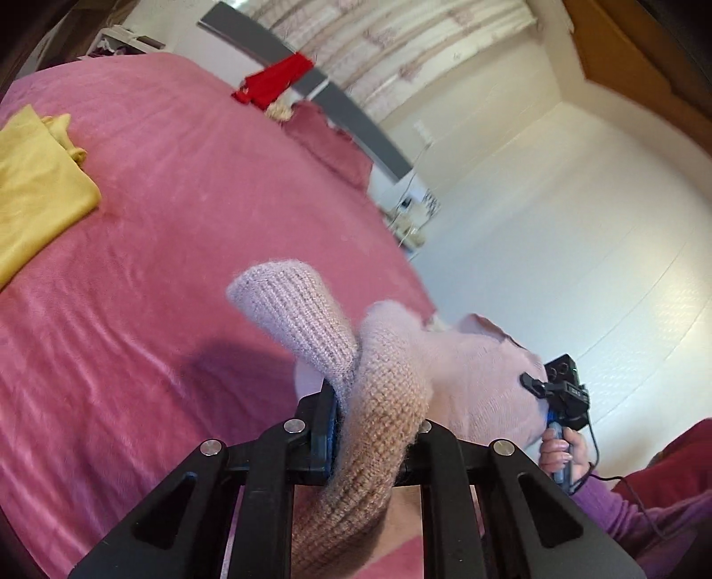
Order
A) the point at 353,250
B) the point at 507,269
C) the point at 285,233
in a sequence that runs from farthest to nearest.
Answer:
1. the point at 507,269
2. the point at 353,250
3. the point at 285,233

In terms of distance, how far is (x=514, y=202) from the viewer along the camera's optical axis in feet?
5.745

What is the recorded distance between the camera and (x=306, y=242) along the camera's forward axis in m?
0.570

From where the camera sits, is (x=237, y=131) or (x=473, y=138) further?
(x=473, y=138)

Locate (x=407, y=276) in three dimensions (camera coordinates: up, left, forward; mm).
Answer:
(109, -227, 1150)

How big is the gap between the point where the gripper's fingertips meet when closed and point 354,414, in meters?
0.045

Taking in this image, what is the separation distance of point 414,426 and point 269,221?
19.28 inches

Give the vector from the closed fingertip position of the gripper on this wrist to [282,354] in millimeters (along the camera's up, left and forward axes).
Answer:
(-28, 87, 187)

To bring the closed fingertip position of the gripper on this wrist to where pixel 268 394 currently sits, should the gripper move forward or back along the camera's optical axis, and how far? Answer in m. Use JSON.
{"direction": "forward", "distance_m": 0.134}

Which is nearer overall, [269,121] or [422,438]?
[422,438]

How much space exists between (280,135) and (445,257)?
4.900 ft

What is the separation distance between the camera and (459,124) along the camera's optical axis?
5.238 feet

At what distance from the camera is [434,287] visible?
78.65 inches

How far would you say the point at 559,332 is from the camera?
1264 mm

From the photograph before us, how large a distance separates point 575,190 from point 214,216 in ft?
7.271

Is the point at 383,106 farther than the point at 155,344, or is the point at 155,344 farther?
the point at 383,106

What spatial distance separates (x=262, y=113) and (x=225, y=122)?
0.652 m

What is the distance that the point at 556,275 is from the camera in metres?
1.376

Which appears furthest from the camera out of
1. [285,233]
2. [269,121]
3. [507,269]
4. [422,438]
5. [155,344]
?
[507,269]

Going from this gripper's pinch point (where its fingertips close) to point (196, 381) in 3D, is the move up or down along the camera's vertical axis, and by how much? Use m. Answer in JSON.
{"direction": "down", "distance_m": 0.035}

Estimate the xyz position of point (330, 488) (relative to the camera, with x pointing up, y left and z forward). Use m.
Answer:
(-0.061, 0.008, 0.074)

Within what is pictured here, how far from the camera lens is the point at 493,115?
60.70 inches

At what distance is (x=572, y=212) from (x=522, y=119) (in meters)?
0.899

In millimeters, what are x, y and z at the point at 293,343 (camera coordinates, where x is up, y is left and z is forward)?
(-16, 24, 103)

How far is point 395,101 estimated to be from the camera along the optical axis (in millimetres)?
1412

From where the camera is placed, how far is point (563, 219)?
142.9cm

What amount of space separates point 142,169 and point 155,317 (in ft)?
0.841
